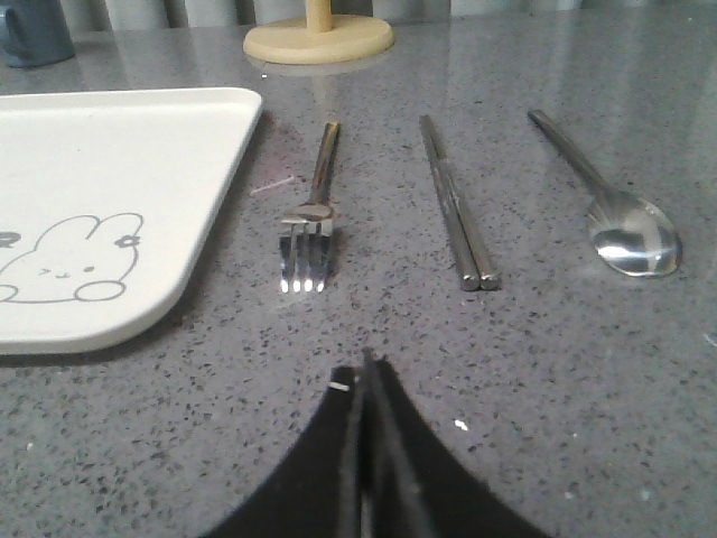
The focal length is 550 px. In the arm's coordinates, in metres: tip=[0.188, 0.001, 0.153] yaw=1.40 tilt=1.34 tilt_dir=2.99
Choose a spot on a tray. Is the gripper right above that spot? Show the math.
Tray: pixel (78, 214)
Going straight down, the gripper lands at: (384, 532)
Error right in the image: about -0.148 m
Error up in the image: about 0.170 m
Image right, in the arm's axes = (cos(yaw), sin(yaw)) = (cos(1.40), sin(1.40)) = (0.170, 0.985)
Image up, in the arm's axes = (-sin(yaw), cos(yaw)) = (-0.985, 0.170)
Move = error right * image right + error up * image up = -0.148 * (0.170, 0.985) + 0.170 * (-0.985, 0.170) = (-0.193, -0.117) m
Target = tip + move = (0.188, 0.001) + (-0.193, -0.117) = (-0.005, -0.116) m
Distance to move = sqrt((-0.193)^2 + (-0.117)^2) = 0.226 m
Lined up (within 0.02 m)? 0.226 >= 0.02, so no
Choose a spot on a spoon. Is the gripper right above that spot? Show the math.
Spoon: pixel (622, 219)
Going straight down, the gripper lands at: (384, 532)
Error right in the image: about 0.115 m
Error up in the image: about 0.141 m
Image right, in the arm's axes = (cos(yaw), sin(yaw)) = (cos(1.40), sin(1.40)) = (0.170, 0.985)
Image up, in the arm's axes = (-sin(yaw), cos(yaw)) = (-0.985, 0.170)
Move = error right * image right + error up * image up = 0.115 * (0.170, 0.985) + 0.141 * (-0.985, 0.170) = (-0.119, 0.137) m
Target = tip + move = (0.188, 0.001) + (-0.119, 0.137) = (0.069, 0.138) m
Distance to move = sqrt((-0.119)^2 + 0.137^2) = 0.181 m
Lined up (within 0.02 m)? 0.181 >= 0.02, so no
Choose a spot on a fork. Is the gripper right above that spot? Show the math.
Fork: pixel (310, 219)
Going straight down, the gripper lands at: (384, 532)
Error right in the image: about -0.024 m
Error up in the image: about 0.122 m
Image right, in the arm's axes = (cos(yaw), sin(yaw)) = (cos(1.40), sin(1.40)) = (0.170, 0.985)
Image up, in the arm's axes = (-sin(yaw), cos(yaw)) = (-0.985, 0.170)
Move = error right * image right + error up * image up = -0.024 * (0.170, 0.985) + 0.122 * (-0.985, 0.170) = (-0.124, -0.003) m
Target = tip + move = (0.188, 0.001) + (-0.124, -0.003) = (0.064, -0.002) m
Distance to move = sqrt((-0.124)^2 + (-0.003)^2) = 0.124 m
Lined up (within 0.02 m)? 0.124 >= 0.02, so no
